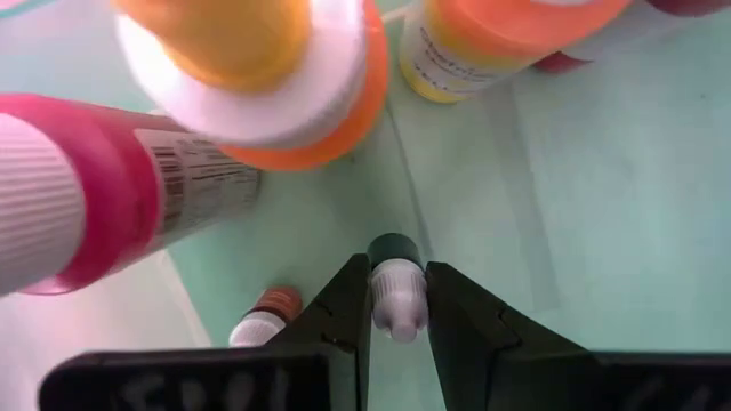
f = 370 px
In this picture, how far from the camera is the pink bottle near [109, 187]? Tell me briefly.
Roughly 59 mm.
Find the distance between the small white-capped food coloring bottle near [395, 280] and the camera. Tell me briefly.
Estimated at 91 mm.
Depth of the spot at pixel [195, 206] from the viewer? Tell me briefly.
The spot at pixel [195, 206] sits about 86 mm away.
